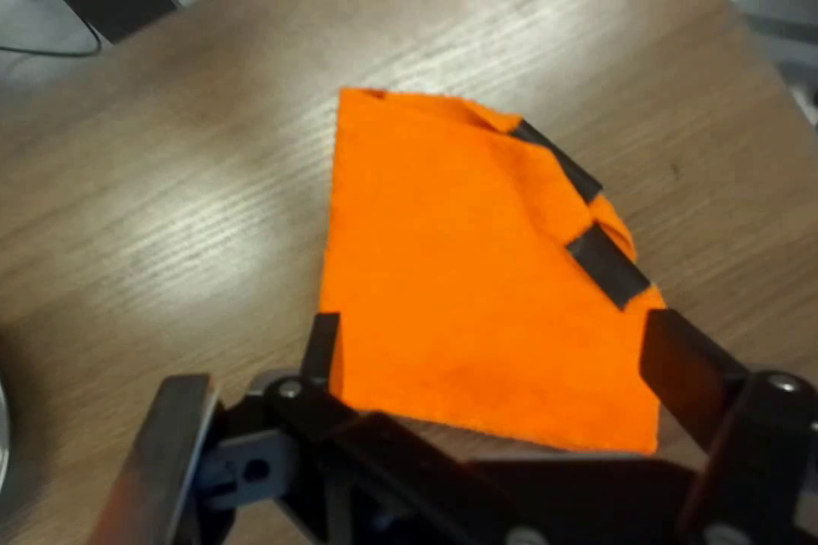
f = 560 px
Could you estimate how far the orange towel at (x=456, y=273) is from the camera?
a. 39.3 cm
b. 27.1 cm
b.

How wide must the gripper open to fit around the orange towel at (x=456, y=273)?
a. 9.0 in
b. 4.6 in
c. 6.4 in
c.

